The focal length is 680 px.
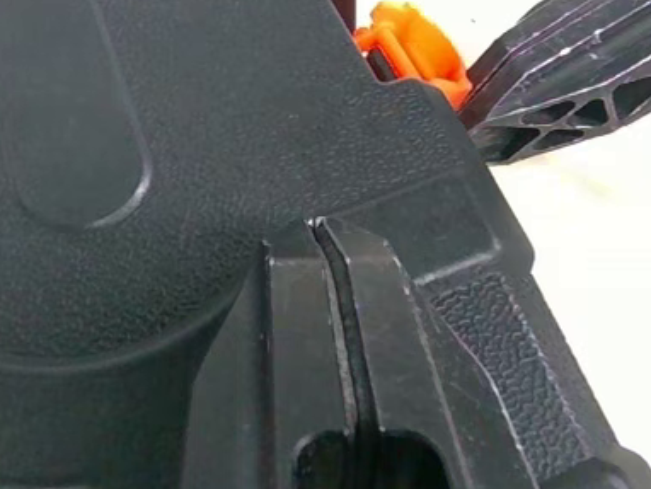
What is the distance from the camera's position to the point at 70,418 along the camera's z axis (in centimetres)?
9.0

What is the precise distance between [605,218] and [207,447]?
0.149 m

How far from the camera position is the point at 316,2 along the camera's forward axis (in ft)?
0.416

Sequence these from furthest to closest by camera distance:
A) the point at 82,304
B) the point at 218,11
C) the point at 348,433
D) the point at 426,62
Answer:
the point at 426,62, the point at 218,11, the point at 82,304, the point at 348,433

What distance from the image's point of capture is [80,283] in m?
0.099

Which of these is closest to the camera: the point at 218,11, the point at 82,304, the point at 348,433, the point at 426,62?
the point at 348,433

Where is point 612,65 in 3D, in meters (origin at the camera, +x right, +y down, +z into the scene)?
(0.059, -0.037, 0.142)

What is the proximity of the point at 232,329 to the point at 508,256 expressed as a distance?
5.4 cm

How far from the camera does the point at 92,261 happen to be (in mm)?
100

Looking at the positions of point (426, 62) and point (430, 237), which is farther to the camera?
point (426, 62)

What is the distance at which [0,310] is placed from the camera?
9.6 centimetres

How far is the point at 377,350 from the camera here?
0.067m

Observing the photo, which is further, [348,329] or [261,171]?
[261,171]

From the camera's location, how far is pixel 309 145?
0.113m

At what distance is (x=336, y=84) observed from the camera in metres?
0.119

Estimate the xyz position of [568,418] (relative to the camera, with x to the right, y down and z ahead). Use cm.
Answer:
(3.5, 2.5, 10.2)

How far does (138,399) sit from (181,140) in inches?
1.72

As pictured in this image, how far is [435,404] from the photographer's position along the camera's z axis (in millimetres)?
63

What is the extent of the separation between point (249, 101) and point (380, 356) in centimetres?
6.4

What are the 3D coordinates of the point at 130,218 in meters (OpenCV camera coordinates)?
(-0.031, -0.004, 0.104)

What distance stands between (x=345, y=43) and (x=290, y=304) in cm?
6.9

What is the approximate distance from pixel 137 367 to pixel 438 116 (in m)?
0.066

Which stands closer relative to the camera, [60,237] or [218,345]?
[218,345]
